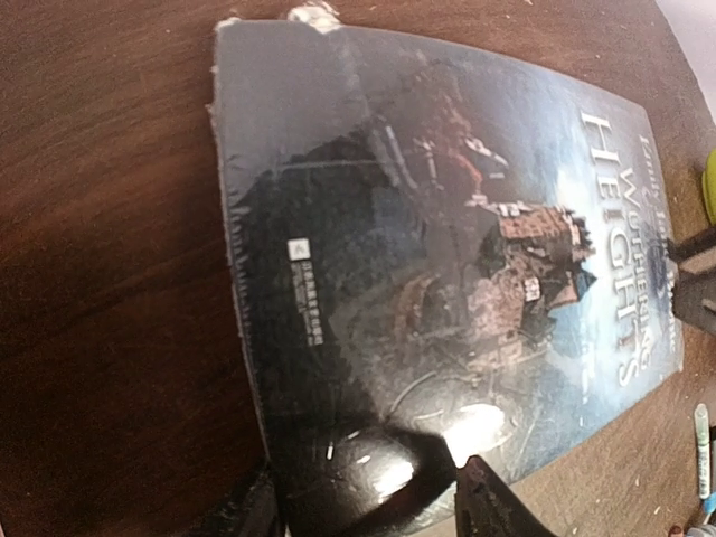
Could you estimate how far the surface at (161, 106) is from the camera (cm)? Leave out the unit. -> 9.2
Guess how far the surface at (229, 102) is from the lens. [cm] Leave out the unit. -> 8.1
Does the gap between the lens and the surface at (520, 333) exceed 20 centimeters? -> nope
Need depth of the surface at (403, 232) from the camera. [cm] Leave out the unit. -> 9.3
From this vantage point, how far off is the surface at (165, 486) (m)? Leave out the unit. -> 0.086
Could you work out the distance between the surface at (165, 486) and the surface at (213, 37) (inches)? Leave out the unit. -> 5.4
